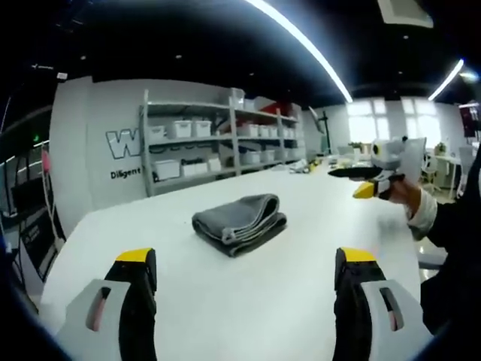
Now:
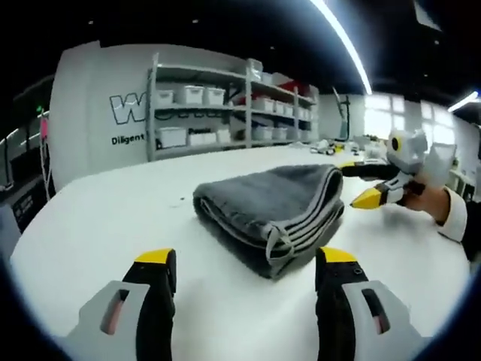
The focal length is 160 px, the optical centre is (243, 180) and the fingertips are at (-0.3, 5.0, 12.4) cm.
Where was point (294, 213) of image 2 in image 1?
[244, 223]
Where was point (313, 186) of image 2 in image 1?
[258, 208]
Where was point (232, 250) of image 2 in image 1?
[218, 248]
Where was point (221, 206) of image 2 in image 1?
[206, 223]
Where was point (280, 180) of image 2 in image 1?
[240, 205]
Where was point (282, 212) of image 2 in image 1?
[237, 223]
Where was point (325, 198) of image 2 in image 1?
[264, 214]
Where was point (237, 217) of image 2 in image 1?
[214, 228]
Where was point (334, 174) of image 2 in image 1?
[271, 199]
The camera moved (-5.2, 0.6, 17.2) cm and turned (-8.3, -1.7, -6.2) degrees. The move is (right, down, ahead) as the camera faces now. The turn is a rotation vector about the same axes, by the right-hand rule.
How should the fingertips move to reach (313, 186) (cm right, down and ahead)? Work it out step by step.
Same point in image 1: (258, 208)
Lens distortion: too large to triangulate
Depth ≈ 19.6 cm
Right of the camera ≈ 9.2 cm
Down from the camera ≈ 0.8 cm
Offset = (right, down, depth) − fingertips = (9.2, 0.8, 19.6) − (-0.3, 5.0, 12.4) = (9.5, -4.2, 7.2) cm
Between the fingers? no
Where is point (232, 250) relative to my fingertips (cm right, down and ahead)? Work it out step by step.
Same point in image 1: (218, 248)
Lens distortion: too large to triangulate
Depth ≈ 17.5 cm
Right of the camera ≈ -1.3 cm
Down from the camera ≈ 8.1 cm
Offset = (right, down, depth) − fingertips = (-1.3, 8.1, 17.5) − (-0.3, 5.0, 12.4) = (-1.0, 3.1, 5.1) cm
Between the fingers? no
